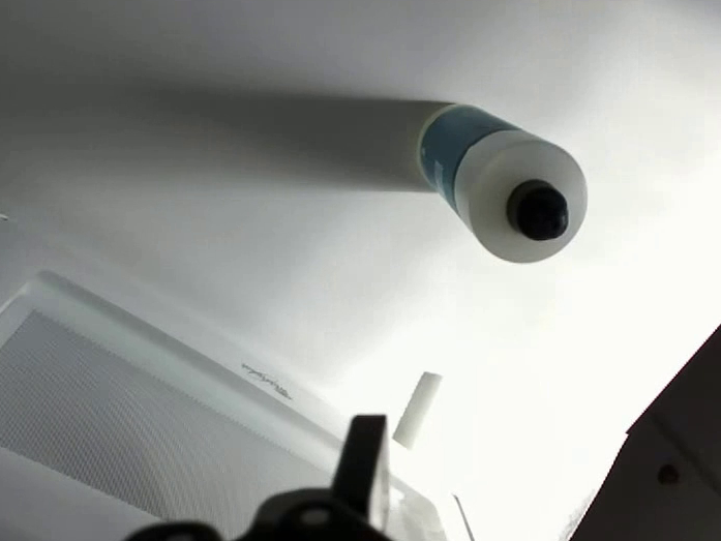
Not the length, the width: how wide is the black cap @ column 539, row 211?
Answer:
3.2 cm
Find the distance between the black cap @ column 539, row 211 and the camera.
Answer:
35.6 cm
